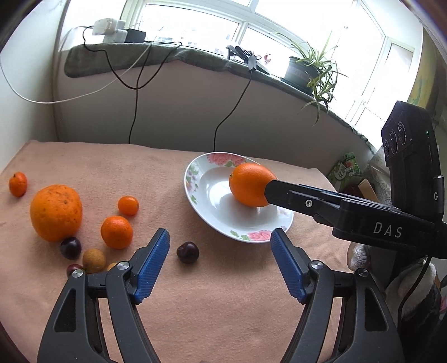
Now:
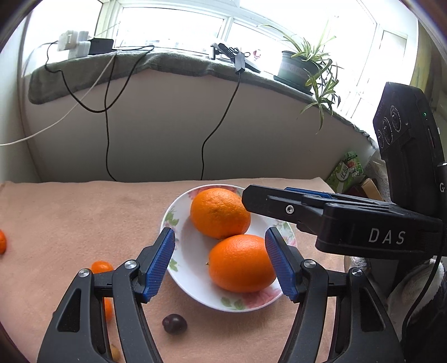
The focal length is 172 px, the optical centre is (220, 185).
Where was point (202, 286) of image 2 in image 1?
[215, 220]
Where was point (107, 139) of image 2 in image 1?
[134, 115]
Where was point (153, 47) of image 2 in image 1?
[181, 43]
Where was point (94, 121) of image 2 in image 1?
[123, 96]
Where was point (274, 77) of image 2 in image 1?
[281, 78]
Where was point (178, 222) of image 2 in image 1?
[198, 172]
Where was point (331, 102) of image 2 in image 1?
[327, 101]
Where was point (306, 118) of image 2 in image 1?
[307, 116]
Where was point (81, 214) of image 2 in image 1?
[111, 165]
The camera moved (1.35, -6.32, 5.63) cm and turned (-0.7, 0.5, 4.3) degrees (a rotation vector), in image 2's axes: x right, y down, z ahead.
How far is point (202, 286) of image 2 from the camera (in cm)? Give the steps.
In image 1: (215, 220)
Lens distortion: too large to triangulate
Depth by eye ≈ 15.5 cm
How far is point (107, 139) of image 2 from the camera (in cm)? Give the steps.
In image 1: (134, 115)
Lens distortion: too large to triangulate
Depth by eye ≈ 30.5 cm
